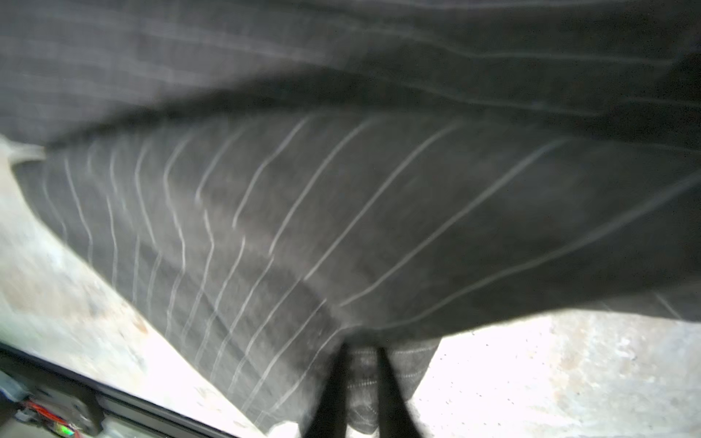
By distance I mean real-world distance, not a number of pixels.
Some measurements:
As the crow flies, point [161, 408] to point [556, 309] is 0.306 meters.
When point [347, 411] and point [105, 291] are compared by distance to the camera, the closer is point [347, 411].
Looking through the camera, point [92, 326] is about 0.186 meters away.
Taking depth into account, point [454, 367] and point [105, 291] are 0.223 meters apart.
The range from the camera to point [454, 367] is 0.129 meters.
